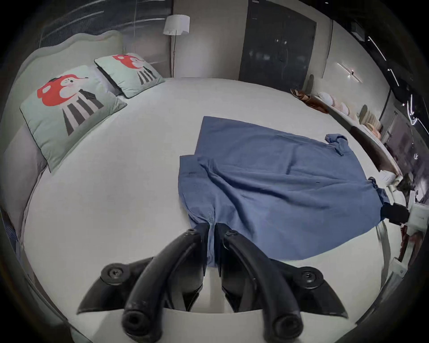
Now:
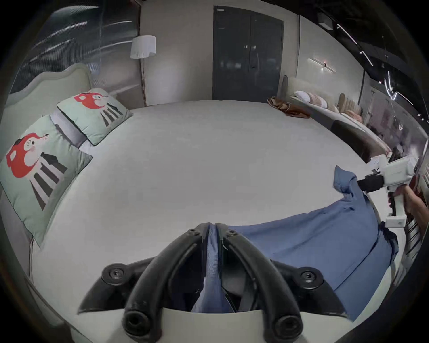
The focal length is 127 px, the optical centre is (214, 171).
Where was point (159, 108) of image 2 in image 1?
[190, 80]
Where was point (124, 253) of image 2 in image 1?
[157, 157]
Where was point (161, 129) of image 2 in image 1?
[195, 92]
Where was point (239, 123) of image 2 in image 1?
[264, 99]
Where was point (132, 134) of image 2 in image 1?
[167, 92]
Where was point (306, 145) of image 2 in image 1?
[319, 127]
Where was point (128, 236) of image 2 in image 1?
[164, 146]
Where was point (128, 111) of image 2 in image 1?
[161, 78]
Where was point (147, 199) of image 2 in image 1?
[185, 126]
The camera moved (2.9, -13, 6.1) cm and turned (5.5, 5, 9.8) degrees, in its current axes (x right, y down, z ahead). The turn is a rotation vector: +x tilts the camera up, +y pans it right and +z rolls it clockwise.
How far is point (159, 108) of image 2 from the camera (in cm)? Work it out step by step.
Match in image 1: (190, 80)
Lens distortion: too large to triangulate
Depth ≈ 80.8 cm
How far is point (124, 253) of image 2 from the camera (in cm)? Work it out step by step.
Match in image 1: (157, 157)
Lens distortion: too large to triangulate
Depth ≈ 15.6 cm
